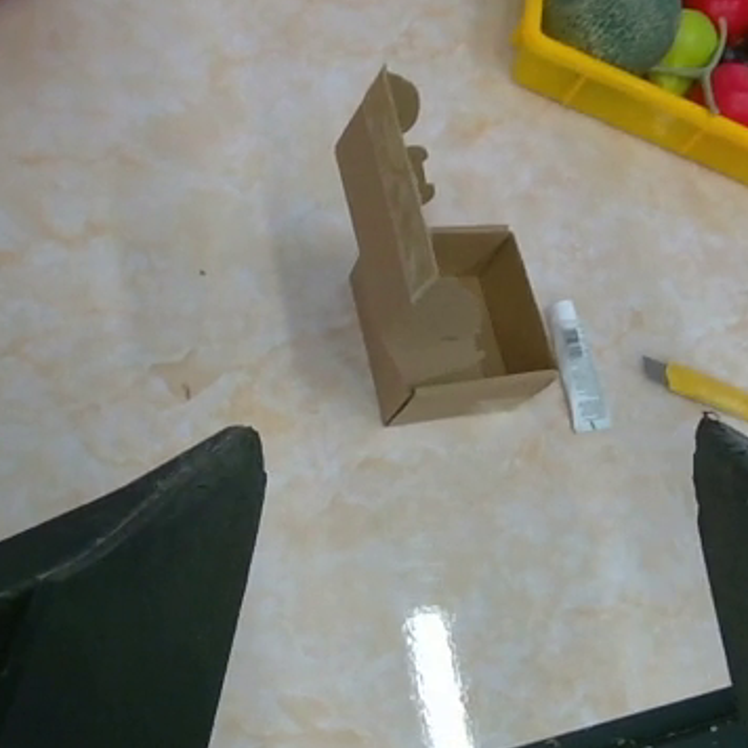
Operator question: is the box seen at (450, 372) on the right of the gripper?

no

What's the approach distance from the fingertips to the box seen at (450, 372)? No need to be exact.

Close to 21 centimeters.

